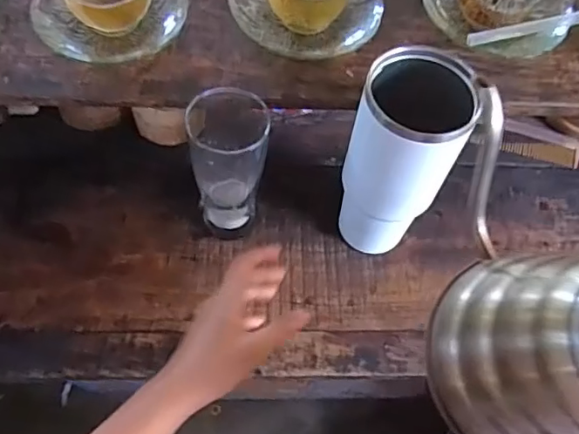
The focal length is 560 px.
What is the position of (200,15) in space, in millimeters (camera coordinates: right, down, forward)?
(-86, -196, 540)

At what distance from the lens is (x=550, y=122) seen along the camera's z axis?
0.678 meters

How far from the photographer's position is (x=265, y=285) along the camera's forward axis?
1.677ft

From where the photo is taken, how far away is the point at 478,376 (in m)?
0.324

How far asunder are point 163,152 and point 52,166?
0.126m

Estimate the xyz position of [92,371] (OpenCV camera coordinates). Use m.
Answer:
(-0.181, 0.142, 0.509)

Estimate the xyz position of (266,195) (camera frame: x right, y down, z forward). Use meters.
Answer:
(-0.028, -0.026, 0.671)

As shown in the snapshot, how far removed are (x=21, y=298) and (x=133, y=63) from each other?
9.89 inches

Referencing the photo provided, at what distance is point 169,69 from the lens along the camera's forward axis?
1.635 ft

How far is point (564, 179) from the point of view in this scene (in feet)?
2.153

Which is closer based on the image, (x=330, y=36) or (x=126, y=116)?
(x=330, y=36)

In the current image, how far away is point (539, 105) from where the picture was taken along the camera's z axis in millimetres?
518

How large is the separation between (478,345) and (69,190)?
463mm

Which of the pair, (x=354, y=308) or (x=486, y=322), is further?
(x=354, y=308)

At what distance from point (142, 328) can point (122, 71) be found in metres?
0.240

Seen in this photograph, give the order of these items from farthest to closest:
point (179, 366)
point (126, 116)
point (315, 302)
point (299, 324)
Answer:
point (126, 116) > point (315, 302) > point (299, 324) > point (179, 366)

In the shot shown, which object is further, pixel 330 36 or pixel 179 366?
pixel 330 36

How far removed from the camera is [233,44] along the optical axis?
0.516 m

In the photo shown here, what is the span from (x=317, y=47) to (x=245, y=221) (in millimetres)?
187

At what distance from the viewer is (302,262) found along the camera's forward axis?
1.910 feet

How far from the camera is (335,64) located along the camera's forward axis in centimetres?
51.5

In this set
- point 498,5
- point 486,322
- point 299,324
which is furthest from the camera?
point 498,5

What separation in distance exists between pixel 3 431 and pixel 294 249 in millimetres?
1019
